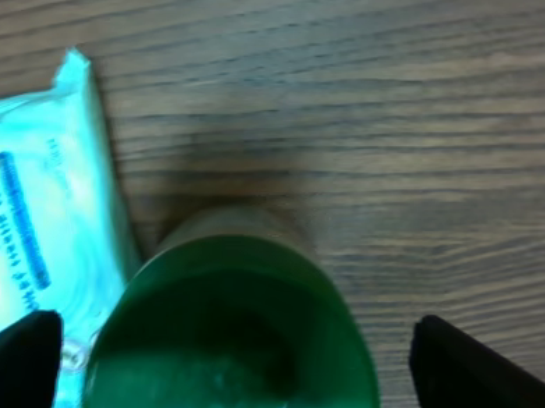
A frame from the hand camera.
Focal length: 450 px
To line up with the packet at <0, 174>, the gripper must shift left.
